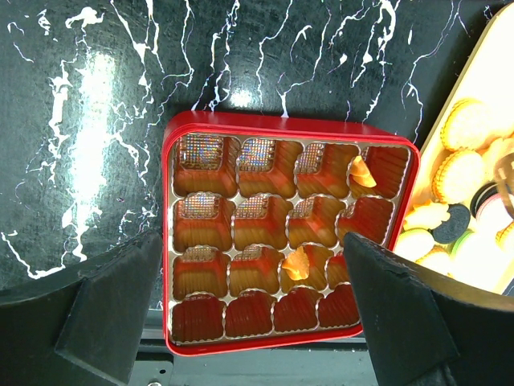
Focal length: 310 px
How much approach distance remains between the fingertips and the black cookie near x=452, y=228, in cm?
About 10.3 cm, forward only.
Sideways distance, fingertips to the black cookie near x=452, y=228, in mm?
Close to 204 mm to the right.
